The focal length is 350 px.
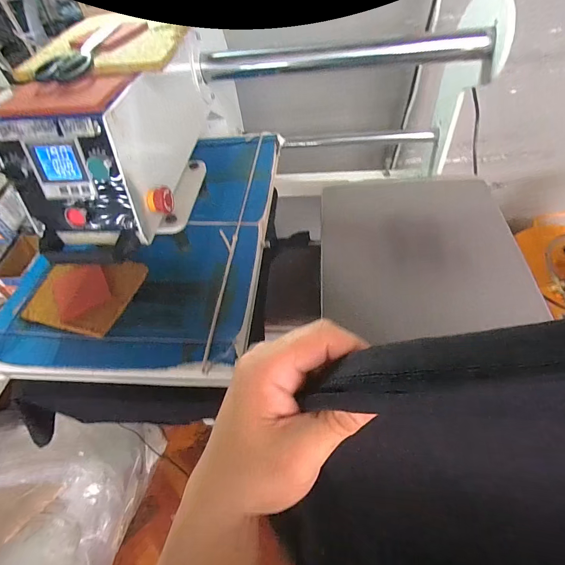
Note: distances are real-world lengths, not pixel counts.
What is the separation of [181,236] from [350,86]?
2.406 feet

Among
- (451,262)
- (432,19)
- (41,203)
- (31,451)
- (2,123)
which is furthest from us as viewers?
(31,451)

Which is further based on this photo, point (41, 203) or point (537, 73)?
point (537, 73)

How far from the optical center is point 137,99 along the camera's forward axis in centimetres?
43.5

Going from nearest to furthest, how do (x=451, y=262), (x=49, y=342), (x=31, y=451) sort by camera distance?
(x=49, y=342) < (x=451, y=262) < (x=31, y=451)

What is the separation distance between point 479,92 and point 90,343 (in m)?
1.190

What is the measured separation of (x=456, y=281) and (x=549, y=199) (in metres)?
0.872

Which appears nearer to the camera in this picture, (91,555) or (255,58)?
(255,58)

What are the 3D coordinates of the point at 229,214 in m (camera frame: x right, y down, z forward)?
(-0.110, -0.139, 0.708)

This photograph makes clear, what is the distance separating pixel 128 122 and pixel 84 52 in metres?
0.138

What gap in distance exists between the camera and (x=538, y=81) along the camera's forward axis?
0.984m

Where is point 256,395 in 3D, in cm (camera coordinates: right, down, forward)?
(-1.3, 5.7, 17.4)

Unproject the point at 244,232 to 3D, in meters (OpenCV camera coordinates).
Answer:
(-0.068, -0.088, 0.611)

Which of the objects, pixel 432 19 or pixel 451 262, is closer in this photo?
pixel 451 262

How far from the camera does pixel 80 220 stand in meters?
0.458

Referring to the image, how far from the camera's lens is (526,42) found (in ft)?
3.174

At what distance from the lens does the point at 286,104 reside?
1022 millimetres

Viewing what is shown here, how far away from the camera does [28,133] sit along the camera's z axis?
0.401 metres

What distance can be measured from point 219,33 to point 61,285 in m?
0.690

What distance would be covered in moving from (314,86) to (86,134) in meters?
0.798

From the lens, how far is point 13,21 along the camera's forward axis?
1051mm

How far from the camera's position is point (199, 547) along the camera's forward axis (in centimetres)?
21.1

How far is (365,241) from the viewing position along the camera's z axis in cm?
76.1
